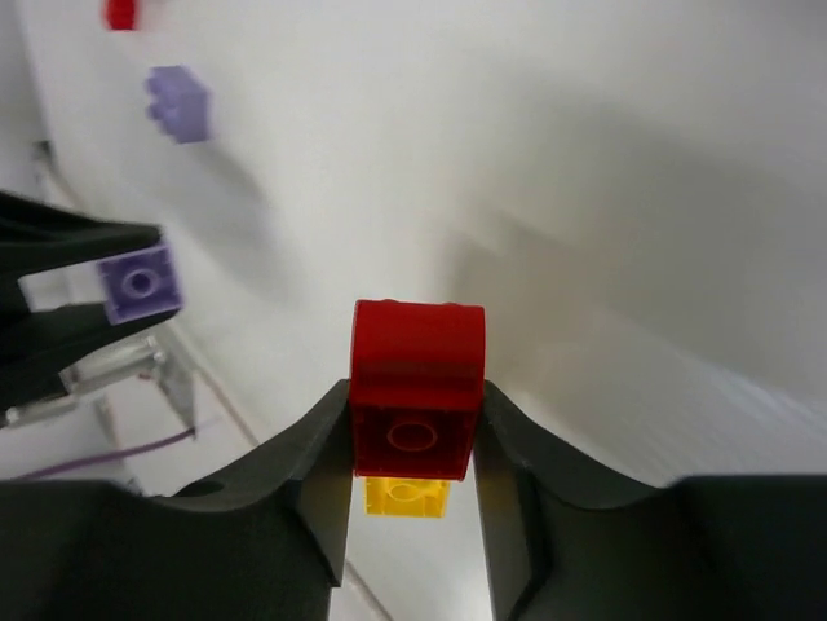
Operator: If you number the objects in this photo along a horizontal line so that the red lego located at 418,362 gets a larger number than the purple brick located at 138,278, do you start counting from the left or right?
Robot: left
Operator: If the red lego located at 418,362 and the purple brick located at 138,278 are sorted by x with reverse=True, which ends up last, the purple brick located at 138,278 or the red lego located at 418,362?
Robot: the purple brick
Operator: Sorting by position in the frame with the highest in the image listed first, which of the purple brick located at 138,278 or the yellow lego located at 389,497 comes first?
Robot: the purple brick
